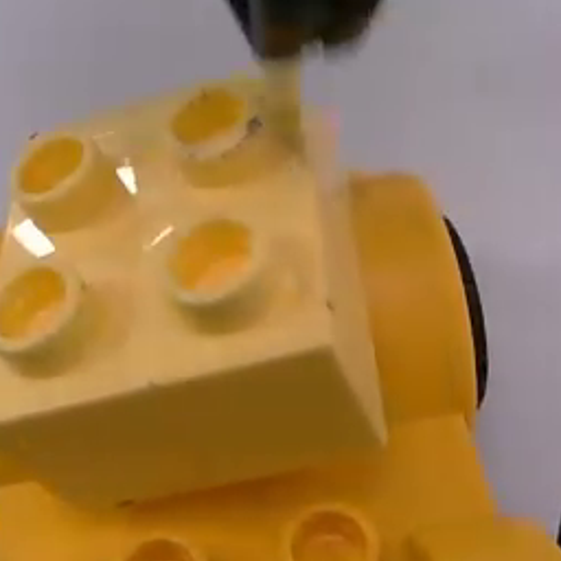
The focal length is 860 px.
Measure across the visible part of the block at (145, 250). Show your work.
Actual span ≈ 4.0 cm
Opposite edges: (121, 110), (188, 490)
Apparent span = √((188 - 121)² + (490 - 110)²) = 386 px
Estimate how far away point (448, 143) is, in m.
0.15
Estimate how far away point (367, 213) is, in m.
0.10
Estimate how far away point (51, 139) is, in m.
0.09
